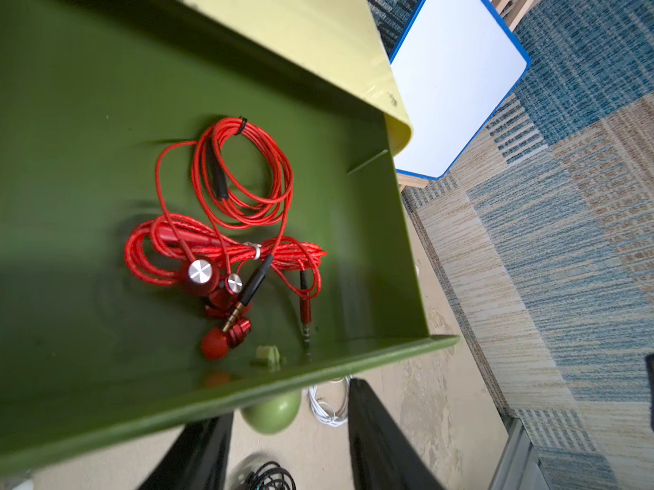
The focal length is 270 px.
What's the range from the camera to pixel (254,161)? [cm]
14.6 cm
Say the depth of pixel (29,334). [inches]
2.9 in
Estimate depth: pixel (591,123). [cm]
48.2 cm
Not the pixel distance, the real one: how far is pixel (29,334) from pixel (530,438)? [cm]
79.0 cm
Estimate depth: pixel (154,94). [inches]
4.4 in
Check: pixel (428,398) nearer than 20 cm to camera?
Nope
